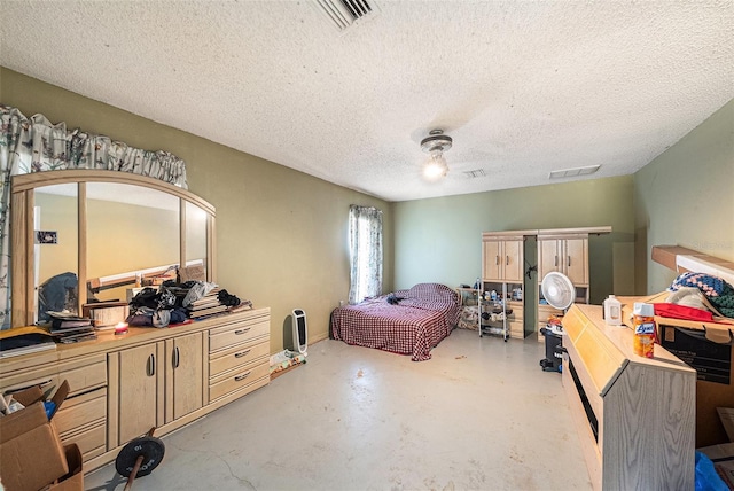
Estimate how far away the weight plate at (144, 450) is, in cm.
154.6
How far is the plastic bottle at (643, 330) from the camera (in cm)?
131.9
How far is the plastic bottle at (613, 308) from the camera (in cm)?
185.4
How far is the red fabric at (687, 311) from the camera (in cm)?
147.4
